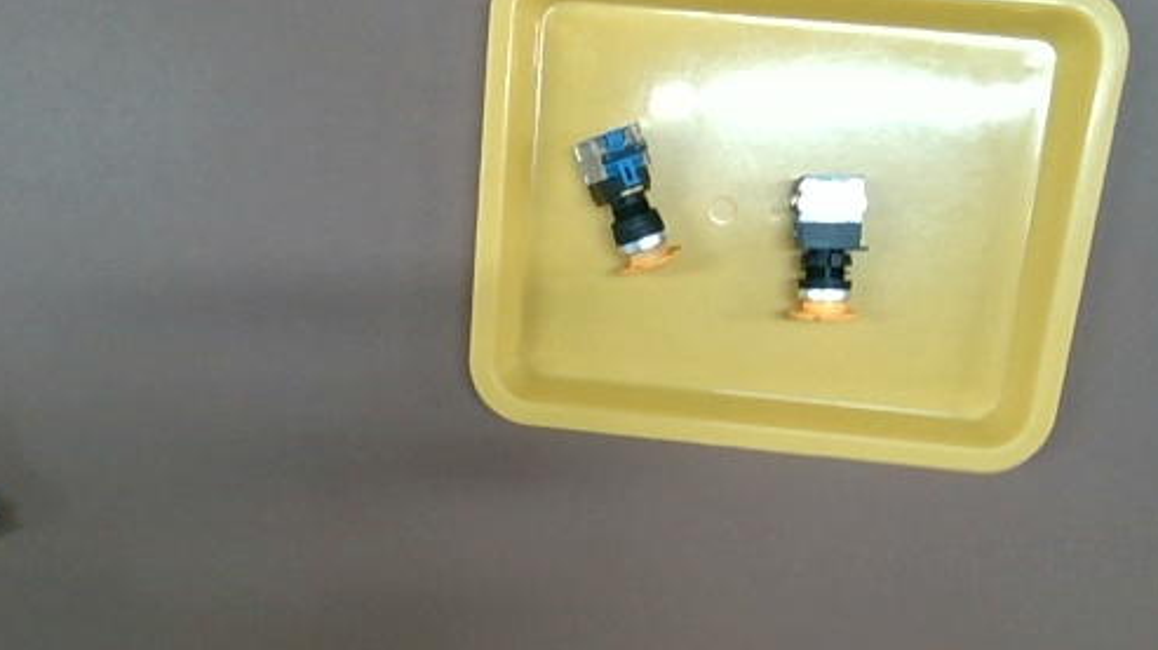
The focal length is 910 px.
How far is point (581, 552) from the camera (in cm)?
57.2
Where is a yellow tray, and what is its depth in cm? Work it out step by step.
Position in the image: (966, 90)
Edge pixels: (483, 185), (1092, 231)
Apparent size = sqrt((1092 - 483)^2 + (231 - 185)^2) = 611 px
Physical size ≈ 33.0 cm
Distance from the camera = focal length * physical size / apparent size = 910 * 33.0 / 611 = 49.1 cm
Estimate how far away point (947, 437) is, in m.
0.52
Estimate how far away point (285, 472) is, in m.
0.58
